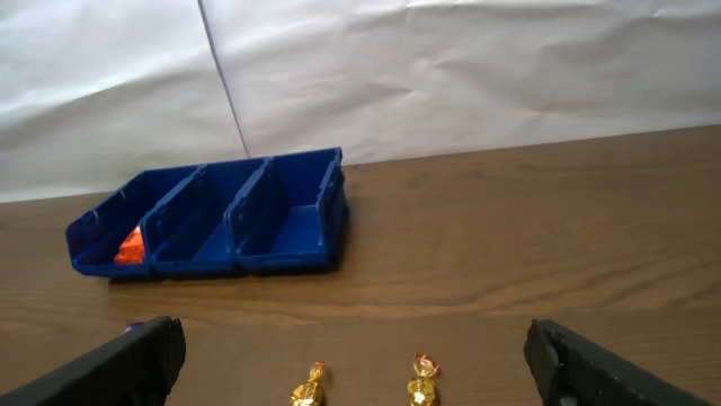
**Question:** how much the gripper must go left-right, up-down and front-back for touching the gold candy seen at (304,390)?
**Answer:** Left by 4 cm; down by 17 cm; forward by 9 cm

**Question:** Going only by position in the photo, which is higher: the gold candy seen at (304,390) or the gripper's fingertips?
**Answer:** The gripper's fingertips

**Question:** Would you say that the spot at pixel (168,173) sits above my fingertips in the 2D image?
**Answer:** Yes

